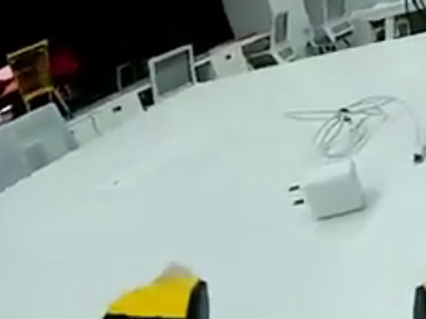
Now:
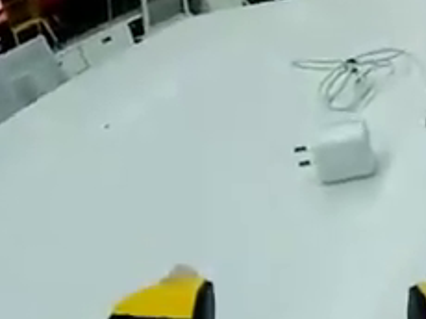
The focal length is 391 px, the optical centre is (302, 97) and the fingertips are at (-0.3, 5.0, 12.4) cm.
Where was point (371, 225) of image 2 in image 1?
[363, 253]
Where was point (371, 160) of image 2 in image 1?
[359, 194]
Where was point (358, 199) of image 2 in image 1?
[350, 231]
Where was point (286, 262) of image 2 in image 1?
[281, 289]
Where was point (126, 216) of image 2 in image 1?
[131, 259]
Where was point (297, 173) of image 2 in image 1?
[292, 212]
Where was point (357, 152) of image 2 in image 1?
[346, 188]
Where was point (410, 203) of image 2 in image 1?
[398, 230]
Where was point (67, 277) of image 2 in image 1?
[73, 313]
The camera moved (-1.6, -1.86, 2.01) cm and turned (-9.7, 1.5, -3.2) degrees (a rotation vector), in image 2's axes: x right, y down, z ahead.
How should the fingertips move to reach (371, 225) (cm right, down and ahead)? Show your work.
Match in image 1: (363, 253)
Lens distortion: too large to triangulate
Depth by eye ≈ 23.3 cm
Right of the camera ≈ 4.3 cm
Down from the camera ≈ 8.0 cm
Offset = (right, down, depth) - fingertips = (4.3, 8.0, 23.3) - (-0.3, 5.0, 12.4) = (4.6, 3.0, 10.9) cm
Between the fingers? no
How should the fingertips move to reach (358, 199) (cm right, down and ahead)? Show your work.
Match in image 1: (350, 231)
Lens distortion: too large to triangulate
Depth by eye ≈ 25.8 cm
Right of the camera ≈ 3.8 cm
Down from the camera ≈ 6.9 cm
Offset = (right, down, depth) - fingertips = (3.8, 6.9, 25.8) - (-0.3, 5.0, 12.4) = (4.1, 1.9, 13.4) cm
Between the fingers? no
